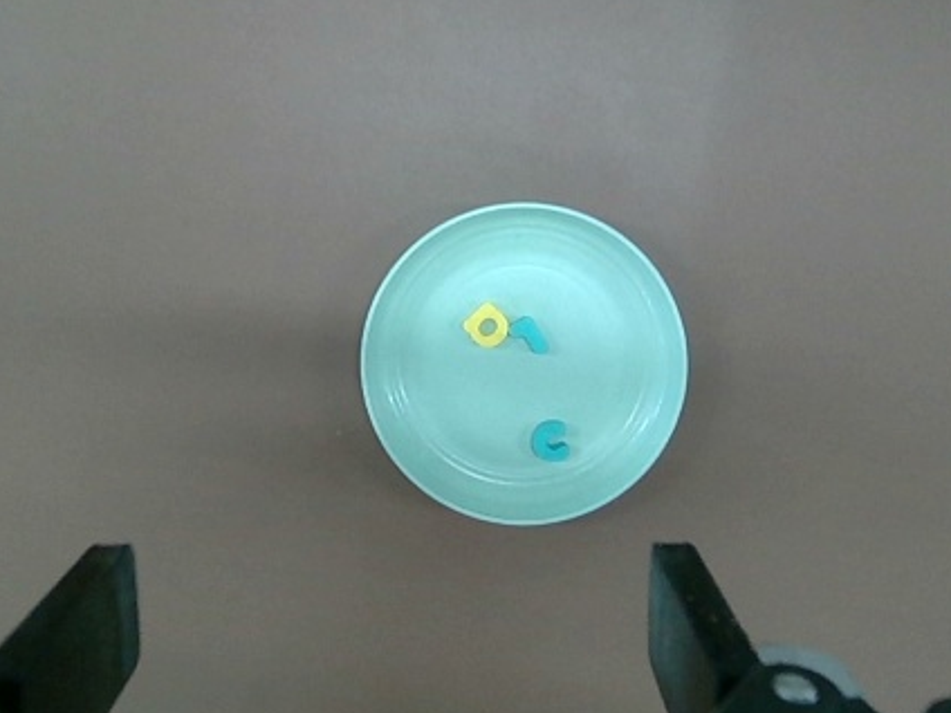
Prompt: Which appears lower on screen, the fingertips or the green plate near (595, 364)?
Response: The fingertips are lower in the photo.

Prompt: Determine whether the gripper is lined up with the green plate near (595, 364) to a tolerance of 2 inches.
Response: no

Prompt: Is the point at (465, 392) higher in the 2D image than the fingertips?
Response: Yes.

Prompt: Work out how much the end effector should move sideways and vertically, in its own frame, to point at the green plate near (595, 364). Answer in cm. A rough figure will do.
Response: Shift 10 centimetres to the right and 5 centimetres down.

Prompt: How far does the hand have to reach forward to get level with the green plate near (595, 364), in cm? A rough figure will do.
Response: Close to 38 centimetres.

